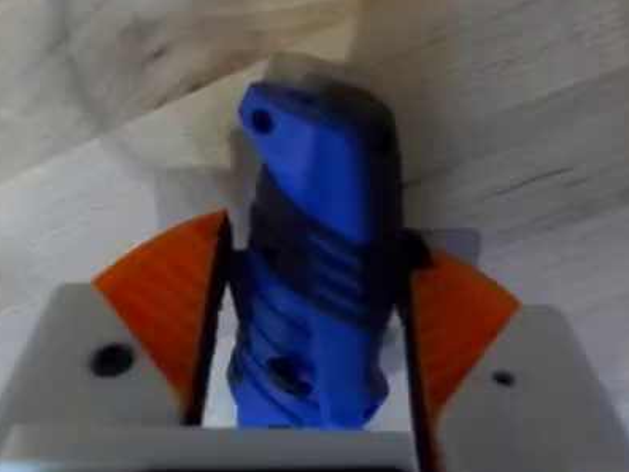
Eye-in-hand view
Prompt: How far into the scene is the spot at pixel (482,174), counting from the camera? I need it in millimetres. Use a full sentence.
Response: Relative to the camera, the spot at pixel (482,174) sits at a depth of 191 millimetres.

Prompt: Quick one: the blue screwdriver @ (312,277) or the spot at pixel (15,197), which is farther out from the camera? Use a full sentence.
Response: Of the spot at pixel (15,197) and the blue screwdriver @ (312,277), the one with the larger depth is the spot at pixel (15,197).

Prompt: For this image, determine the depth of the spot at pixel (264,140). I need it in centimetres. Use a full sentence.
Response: In camera coordinates, the spot at pixel (264,140) has a depth of 17 centimetres.

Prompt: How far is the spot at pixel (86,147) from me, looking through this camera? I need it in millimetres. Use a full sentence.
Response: Along the camera's viewing axis, the spot at pixel (86,147) is 197 millimetres out.

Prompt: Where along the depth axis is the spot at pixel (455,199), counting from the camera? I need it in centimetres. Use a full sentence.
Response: The spot at pixel (455,199) lies at roughly 20 centimetres from the camera.

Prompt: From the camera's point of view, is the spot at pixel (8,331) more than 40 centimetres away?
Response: No.

